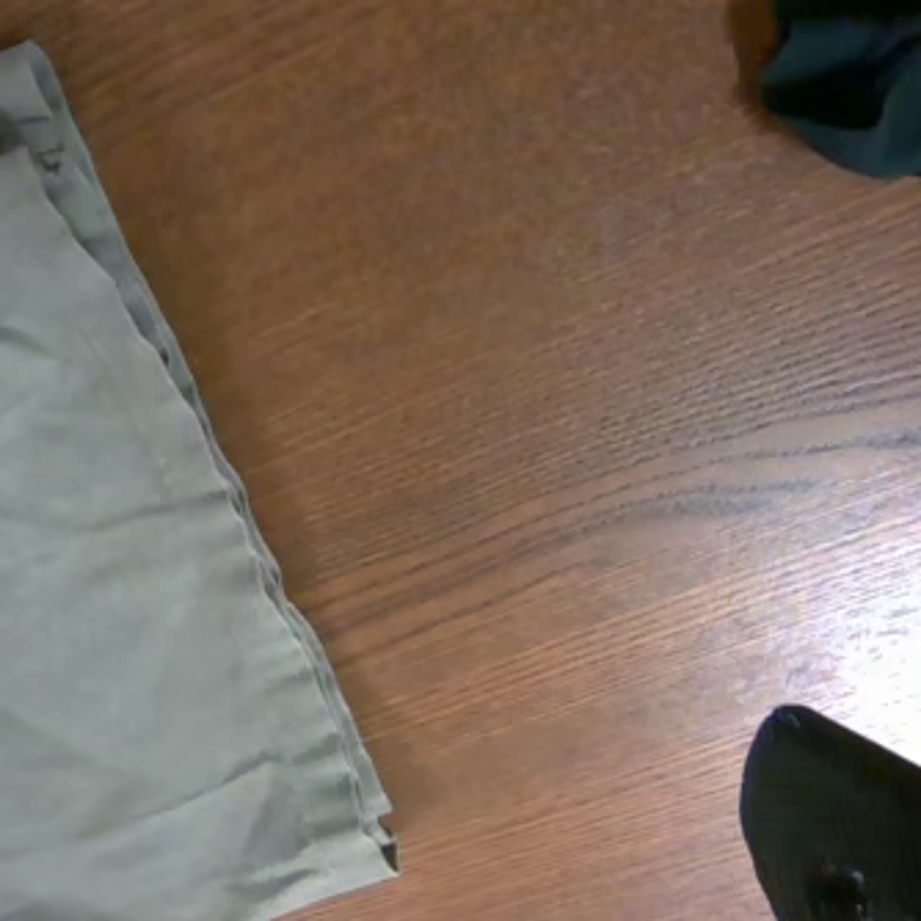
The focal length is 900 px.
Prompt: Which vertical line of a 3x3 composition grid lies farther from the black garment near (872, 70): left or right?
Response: left

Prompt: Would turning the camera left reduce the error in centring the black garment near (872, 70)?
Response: no

